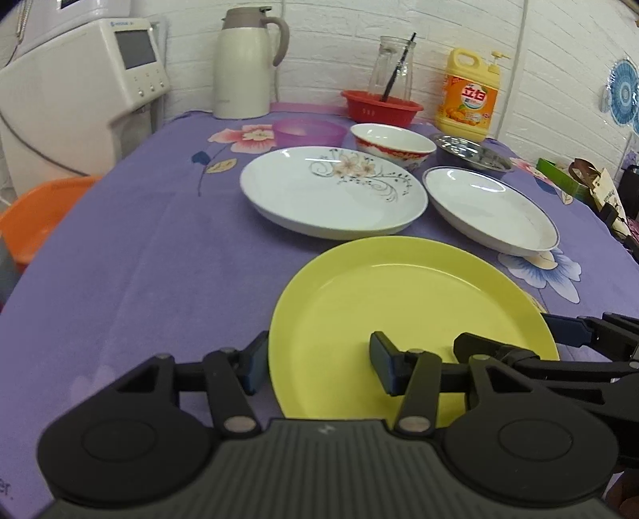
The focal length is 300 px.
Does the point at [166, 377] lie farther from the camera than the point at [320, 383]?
nope
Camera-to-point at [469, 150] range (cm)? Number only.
43.2
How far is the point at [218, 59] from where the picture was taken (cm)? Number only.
47.7
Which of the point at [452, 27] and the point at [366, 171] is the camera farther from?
point at [452, 27]
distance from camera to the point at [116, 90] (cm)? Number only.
37.7
